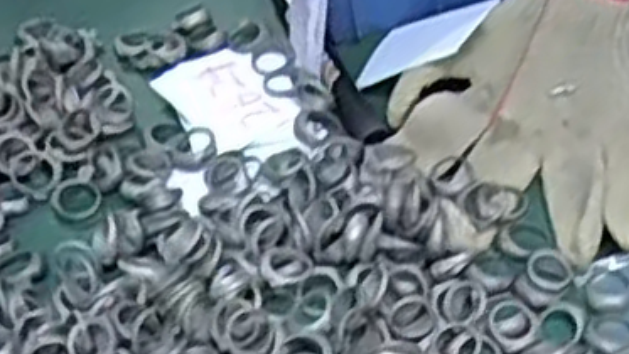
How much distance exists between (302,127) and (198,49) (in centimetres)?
9.9

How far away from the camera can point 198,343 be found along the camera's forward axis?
483mm

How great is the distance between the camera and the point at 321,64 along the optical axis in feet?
1.94

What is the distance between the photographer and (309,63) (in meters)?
0.60

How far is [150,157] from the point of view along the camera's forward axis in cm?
57.8

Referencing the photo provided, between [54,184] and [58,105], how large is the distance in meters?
0.05

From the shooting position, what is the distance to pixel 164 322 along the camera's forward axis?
49.2cm

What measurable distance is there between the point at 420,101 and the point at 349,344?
0.14 m

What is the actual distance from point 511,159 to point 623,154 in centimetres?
5.6

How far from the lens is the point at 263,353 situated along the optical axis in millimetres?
477

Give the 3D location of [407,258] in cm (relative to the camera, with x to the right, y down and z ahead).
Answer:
(4.2, 3.7, 49.6)

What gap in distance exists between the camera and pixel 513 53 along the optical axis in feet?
1.90

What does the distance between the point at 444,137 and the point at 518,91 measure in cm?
5.4

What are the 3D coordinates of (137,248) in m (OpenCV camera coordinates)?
(-0.084, 0.035, 0.534)

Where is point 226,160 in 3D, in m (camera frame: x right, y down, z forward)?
(-0.043, -0.008, 0.553)

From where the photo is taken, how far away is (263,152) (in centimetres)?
56.4

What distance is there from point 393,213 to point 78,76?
0.720ft

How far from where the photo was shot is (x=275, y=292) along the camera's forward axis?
1.651 ft
